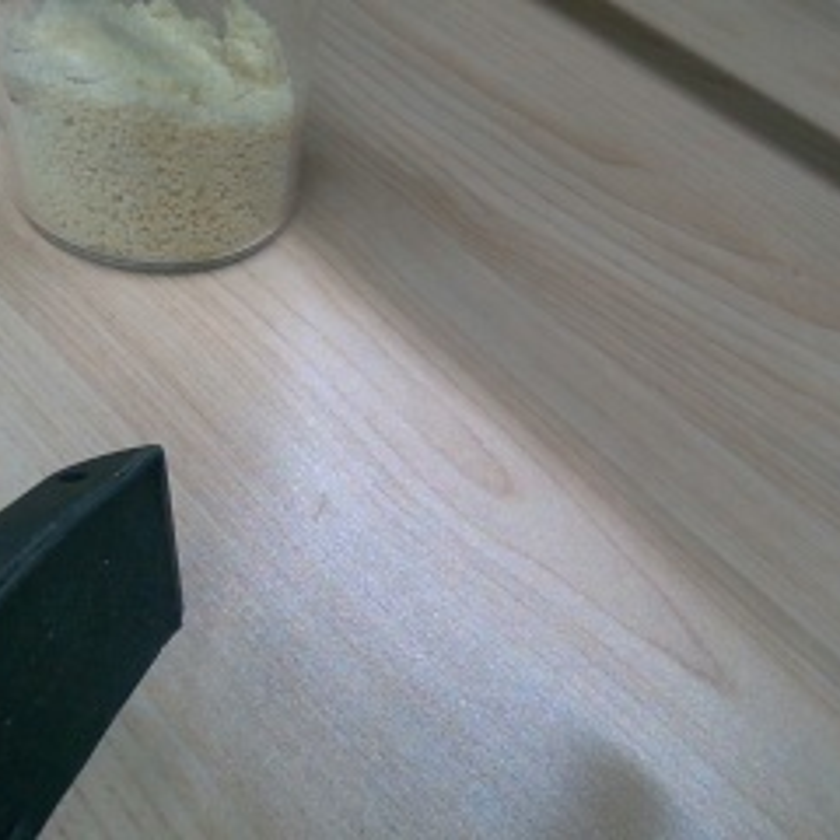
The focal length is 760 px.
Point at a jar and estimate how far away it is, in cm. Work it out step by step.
Position in the image: (145, 89)
Edge pixels: (1, 134), (299, 134)
Span in pixels = 299 − 1 = 298 px
True span ≈ 5.4 cm
Distance = focal length × true span / span in pixels = 760 × 5.4 / 298 = 13.8 cm
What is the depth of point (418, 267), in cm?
17.6
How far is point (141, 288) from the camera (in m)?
0.150
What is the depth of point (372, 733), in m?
0.107
